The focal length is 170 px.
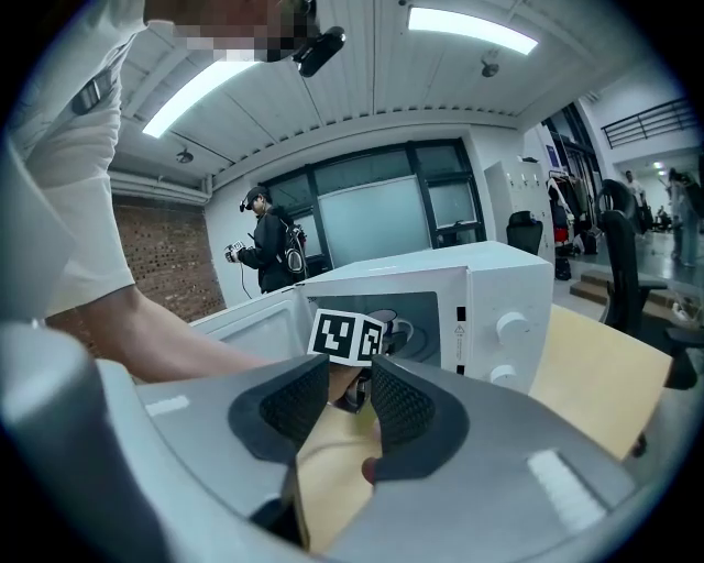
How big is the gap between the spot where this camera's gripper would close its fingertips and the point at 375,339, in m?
0.121

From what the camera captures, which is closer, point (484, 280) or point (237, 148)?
point (484, 280)

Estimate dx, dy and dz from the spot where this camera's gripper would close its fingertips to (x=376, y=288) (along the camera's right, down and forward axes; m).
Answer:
(0.045, -0.037, 0.161)

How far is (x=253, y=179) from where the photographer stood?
86.41 inches

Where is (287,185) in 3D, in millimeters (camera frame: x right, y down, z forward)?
(-1074, -1533, 2415)

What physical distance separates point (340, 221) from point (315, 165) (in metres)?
1.021

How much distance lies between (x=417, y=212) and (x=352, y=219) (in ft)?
3.173

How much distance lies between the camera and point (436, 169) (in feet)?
6.974

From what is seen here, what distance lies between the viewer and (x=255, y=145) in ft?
5.814

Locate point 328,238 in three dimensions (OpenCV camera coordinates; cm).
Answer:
(-37.8, -61.9, 247.4)

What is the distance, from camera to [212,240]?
231.9cm

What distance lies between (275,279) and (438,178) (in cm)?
257.0

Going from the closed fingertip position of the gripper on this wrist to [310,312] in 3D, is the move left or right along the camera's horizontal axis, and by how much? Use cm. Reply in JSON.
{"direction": "left", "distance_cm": 9.2}

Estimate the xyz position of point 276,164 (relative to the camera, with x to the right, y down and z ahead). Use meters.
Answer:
(-1.122, -1.679, 2.031)

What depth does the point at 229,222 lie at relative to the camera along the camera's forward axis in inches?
88.51

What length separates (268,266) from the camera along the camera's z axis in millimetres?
1047

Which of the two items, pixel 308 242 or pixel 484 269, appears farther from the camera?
pixel 308 242

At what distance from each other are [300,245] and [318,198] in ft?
5.300

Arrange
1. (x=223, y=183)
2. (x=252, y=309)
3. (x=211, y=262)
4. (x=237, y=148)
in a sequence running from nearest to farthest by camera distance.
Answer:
(x=252, y=309) → (x=237, y=148) → (x=223, y=183) → (x=211, y=262)

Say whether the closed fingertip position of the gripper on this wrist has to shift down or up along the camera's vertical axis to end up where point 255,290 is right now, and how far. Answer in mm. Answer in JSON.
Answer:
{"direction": "down", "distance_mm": 142}

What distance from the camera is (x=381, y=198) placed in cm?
228.7

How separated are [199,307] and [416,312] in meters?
3.027

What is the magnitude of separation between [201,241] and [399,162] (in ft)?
11.368

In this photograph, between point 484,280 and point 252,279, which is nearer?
point 484,280

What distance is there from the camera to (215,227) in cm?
227.4

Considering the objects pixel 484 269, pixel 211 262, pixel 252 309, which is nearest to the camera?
pixel 484 269

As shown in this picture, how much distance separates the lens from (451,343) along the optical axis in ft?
0.724
